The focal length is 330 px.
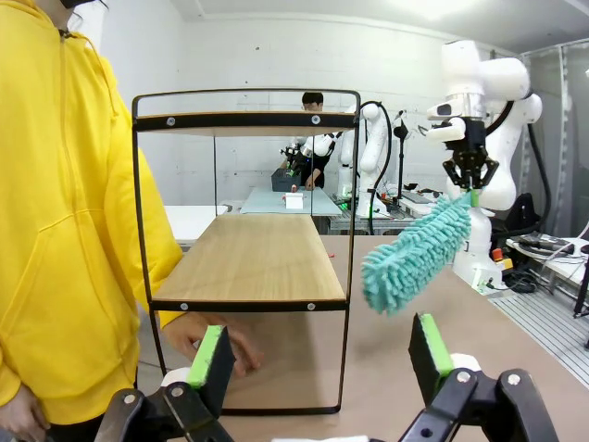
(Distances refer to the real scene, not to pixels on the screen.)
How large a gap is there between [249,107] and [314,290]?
341.8 centimetres

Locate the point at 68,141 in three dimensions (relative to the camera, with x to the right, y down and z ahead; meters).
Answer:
(-0.306, -0.112, 0.376)

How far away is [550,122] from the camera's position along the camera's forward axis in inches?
100.57

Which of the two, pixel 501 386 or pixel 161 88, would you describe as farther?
pixel 161 88

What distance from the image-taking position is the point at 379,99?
3556mm

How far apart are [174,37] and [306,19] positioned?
4.749 ft

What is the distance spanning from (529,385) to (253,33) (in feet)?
12.79

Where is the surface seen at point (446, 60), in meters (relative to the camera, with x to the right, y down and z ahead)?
(0.293, -0.316, 0.556)

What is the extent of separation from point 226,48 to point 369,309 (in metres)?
3.50

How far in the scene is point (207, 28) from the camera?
3236mm

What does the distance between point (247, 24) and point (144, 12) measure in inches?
59.22

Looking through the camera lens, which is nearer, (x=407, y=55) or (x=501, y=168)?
(x=501, y=168)

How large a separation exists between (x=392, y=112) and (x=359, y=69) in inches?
24.38

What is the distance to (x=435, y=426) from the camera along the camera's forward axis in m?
0.07

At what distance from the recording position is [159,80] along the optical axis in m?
2.65

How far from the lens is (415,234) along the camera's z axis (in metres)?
0.49

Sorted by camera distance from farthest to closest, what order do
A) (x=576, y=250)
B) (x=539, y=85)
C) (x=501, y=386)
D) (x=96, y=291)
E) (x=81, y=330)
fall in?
1. (x=539, y=85)
2. (x=576, y=250)
3. (x=96, y=291)
4. (x=81, y=330)
5. (x=501, y=386)

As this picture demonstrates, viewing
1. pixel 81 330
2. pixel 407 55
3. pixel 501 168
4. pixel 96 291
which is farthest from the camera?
pixel 407 55

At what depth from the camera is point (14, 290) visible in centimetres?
27.8

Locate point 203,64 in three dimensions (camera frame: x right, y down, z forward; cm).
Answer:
(-99.9, -172.2, 331.5)

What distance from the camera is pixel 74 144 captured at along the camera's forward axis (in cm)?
38.8

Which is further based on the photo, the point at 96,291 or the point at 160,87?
the point at 160,87

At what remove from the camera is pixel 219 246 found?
48.1 cm
